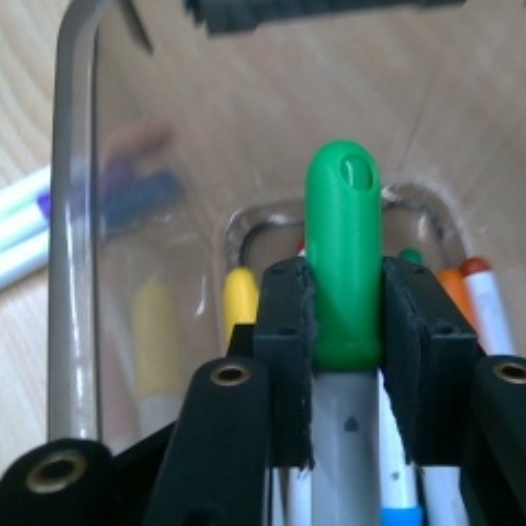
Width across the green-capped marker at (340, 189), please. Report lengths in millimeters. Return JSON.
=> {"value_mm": 16}
